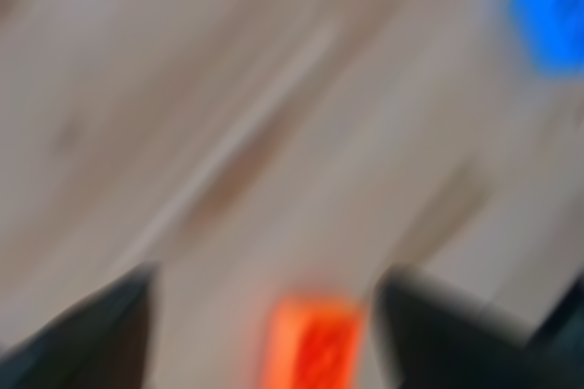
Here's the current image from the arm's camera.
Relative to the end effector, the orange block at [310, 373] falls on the right.
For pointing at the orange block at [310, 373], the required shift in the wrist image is down.
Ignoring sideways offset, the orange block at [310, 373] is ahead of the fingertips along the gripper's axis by nine centimetres.
